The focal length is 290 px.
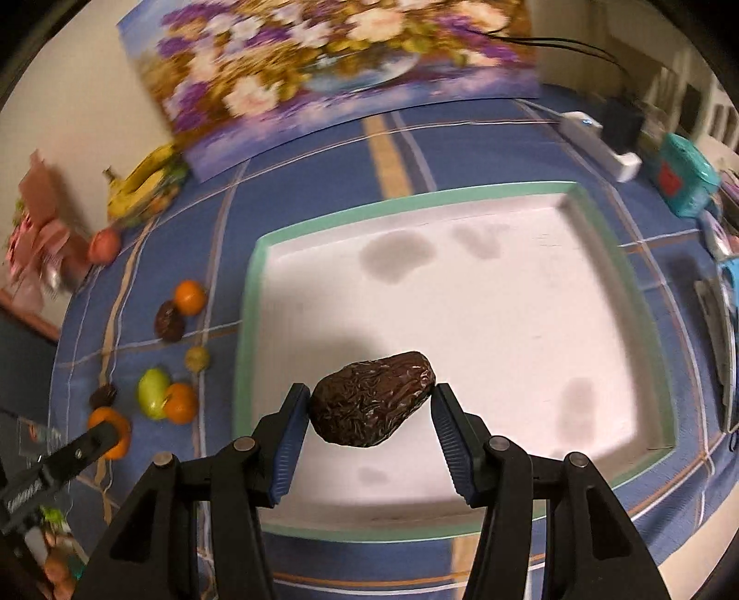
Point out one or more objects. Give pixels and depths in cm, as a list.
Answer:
- wrinkled brown fruit (372, 404): 9.9 cm
- white tray (249, 323): 20.3 cm

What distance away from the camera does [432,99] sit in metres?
0.314

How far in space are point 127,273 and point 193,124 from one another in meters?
0.264

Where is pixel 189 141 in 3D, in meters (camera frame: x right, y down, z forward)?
(-0.286, -0.280, 0.321)

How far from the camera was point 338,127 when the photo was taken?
1.118 feet

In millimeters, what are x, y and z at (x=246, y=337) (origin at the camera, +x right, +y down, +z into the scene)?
(-90, 15, 197)

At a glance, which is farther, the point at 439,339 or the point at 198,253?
the point at 198,253

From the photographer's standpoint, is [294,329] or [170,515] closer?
[170,515]

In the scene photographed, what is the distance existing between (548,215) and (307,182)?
0.252 meters

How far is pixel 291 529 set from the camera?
137 mm

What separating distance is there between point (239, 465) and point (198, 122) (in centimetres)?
47.2

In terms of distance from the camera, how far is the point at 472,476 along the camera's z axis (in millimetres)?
65

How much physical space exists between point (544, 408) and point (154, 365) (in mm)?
362

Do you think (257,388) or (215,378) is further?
(215,378)

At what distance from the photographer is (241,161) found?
14.56 inches

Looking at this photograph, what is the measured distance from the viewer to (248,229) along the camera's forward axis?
28.2 cm

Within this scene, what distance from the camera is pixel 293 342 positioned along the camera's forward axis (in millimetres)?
211

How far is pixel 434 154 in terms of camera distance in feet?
0.851
